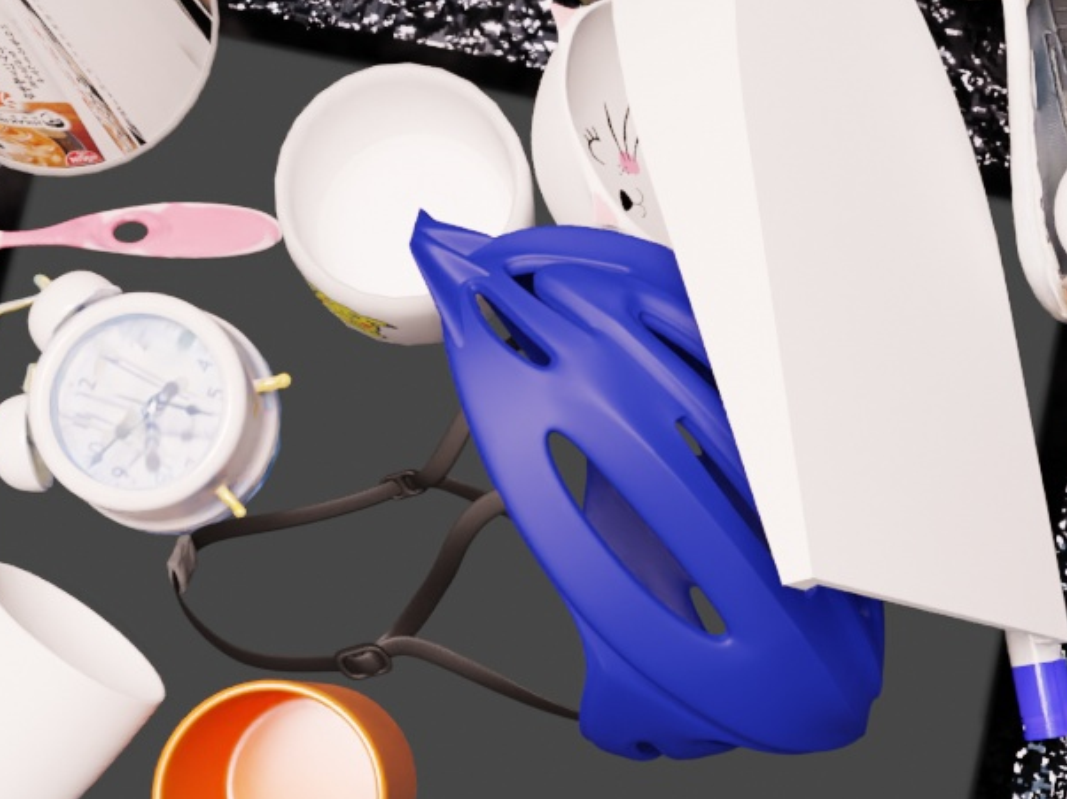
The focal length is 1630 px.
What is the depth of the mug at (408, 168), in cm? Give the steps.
Opposite edges: (406, 63), (406, 346)
Physical size ~ 10.6 cm
Apparent size = 346 - 63 = 283 px
Distance = focal length * physical size / apparent size = 1630 * 10.6 / 283 = 61.1 cm
